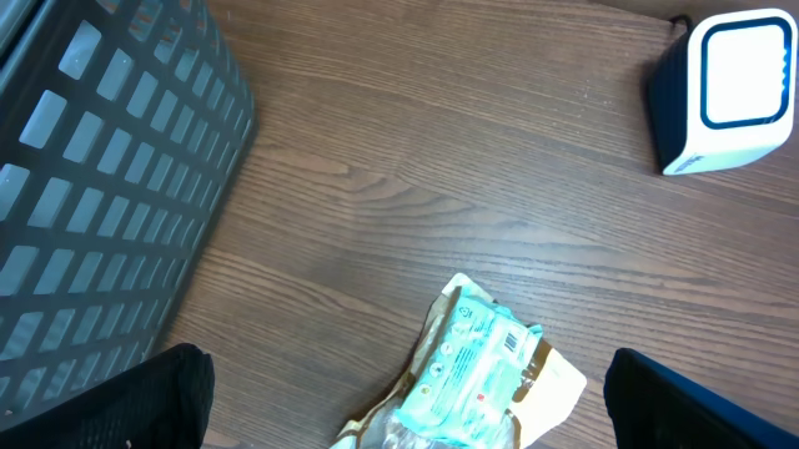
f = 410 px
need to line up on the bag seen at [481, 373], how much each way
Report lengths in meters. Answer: right: 0.067 meters, then down: 0.187 meters
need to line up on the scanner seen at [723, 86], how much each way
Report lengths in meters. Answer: right: 0.273 meters, then up: 0.029 meters
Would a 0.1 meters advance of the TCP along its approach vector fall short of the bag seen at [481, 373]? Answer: yes
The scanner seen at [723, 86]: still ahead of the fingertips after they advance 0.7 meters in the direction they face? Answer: no
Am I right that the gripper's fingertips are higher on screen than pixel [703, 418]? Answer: yes
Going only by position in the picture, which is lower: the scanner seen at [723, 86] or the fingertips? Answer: the fingertips
